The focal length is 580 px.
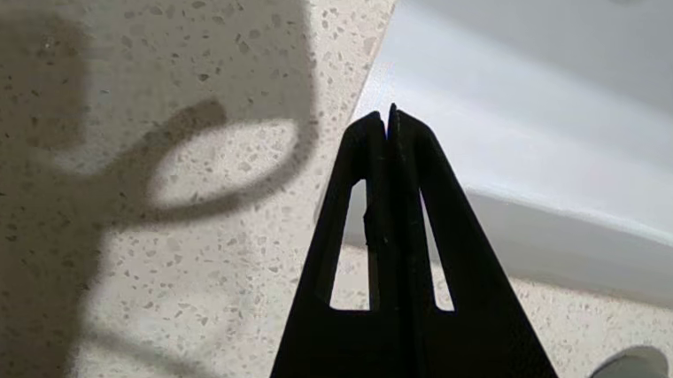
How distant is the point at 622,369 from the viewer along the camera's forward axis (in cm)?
38.7

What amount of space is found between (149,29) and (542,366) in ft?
0.62

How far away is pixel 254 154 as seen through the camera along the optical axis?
250mm

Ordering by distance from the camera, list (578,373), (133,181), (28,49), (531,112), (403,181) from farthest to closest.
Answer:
(531,112) → (578,373) → (133,181) → (28,49) → (403,181)

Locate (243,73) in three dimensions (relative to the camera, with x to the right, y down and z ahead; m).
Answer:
(-0.038, -0.047, 0.234)

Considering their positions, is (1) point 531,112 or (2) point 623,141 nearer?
(1) point 531,112

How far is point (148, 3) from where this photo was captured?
21.2 cm

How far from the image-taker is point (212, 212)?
0.26 m

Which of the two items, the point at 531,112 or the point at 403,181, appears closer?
the point at 403,181

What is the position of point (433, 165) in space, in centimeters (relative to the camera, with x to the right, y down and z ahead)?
(1.9, -0.4, 11.2)

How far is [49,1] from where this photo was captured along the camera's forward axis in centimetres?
20.1

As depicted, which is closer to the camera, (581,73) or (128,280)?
(128,280)

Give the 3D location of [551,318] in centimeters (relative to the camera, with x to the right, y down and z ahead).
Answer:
(13.0, 7.9, 35.1)

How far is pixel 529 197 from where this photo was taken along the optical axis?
482 mm

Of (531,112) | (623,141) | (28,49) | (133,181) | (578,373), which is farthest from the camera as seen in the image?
(623,141)

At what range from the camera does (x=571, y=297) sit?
350mm

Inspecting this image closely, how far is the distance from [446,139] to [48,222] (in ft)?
0.96

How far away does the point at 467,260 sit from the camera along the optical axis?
0.10 metres

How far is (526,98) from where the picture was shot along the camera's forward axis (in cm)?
45.6

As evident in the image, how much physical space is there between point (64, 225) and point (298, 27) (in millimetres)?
126

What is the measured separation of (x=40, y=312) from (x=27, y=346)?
1.8cm

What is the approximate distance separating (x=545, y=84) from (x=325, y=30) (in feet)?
0.92
